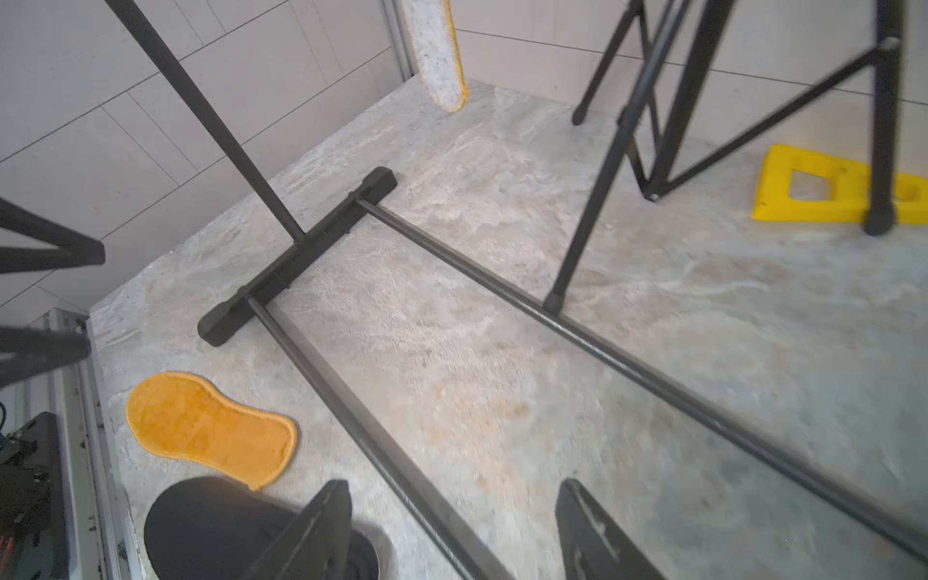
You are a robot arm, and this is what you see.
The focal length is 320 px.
the orange-edged insole distance along gripper axis	19.4 centimetres
side offset the orange-edged insole	left 28.1 centimetres
